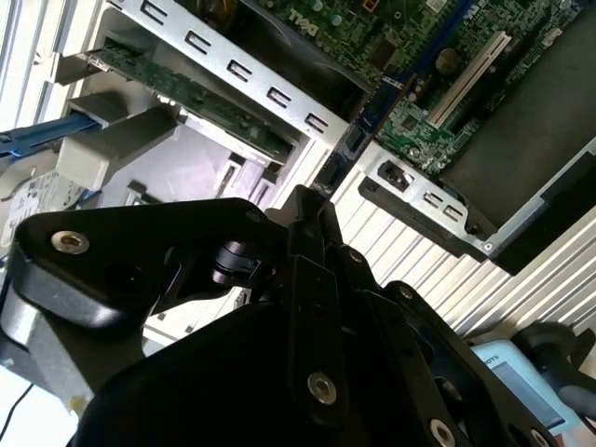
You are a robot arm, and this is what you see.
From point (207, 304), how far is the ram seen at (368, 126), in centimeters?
37.1 cm
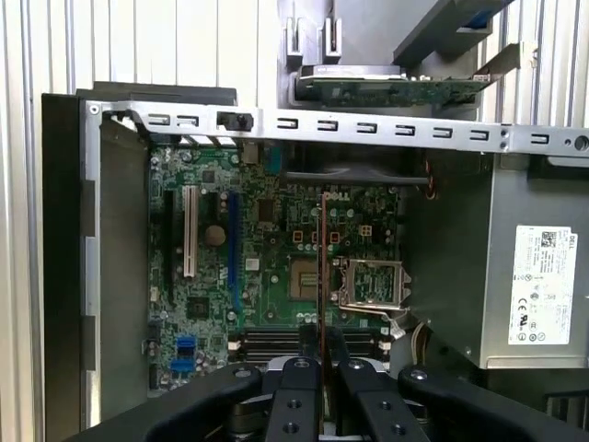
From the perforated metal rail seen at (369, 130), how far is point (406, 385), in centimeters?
13.8 cm
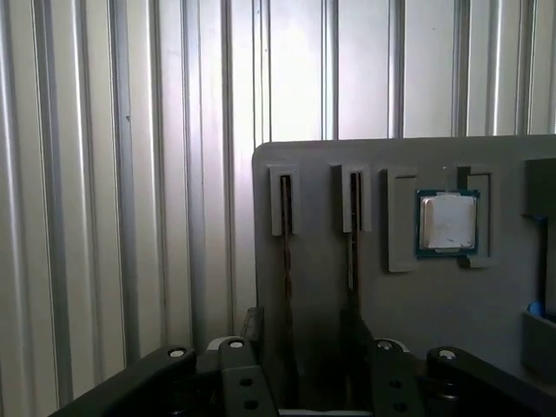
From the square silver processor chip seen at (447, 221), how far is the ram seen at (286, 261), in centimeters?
9.2 cm
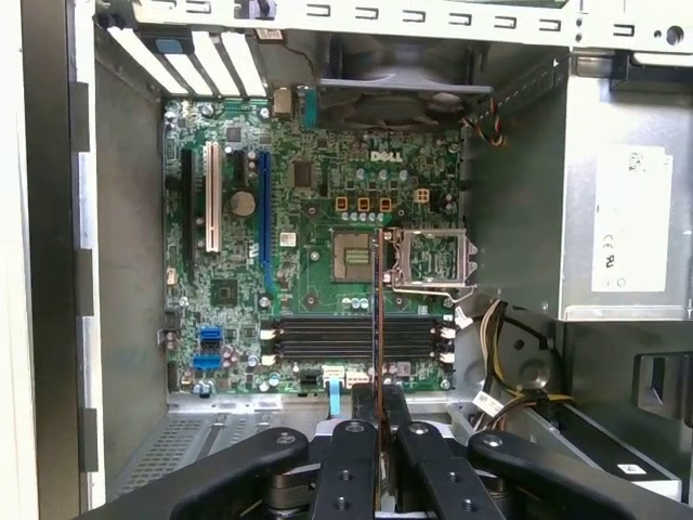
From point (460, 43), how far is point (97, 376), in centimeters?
23.9 cm
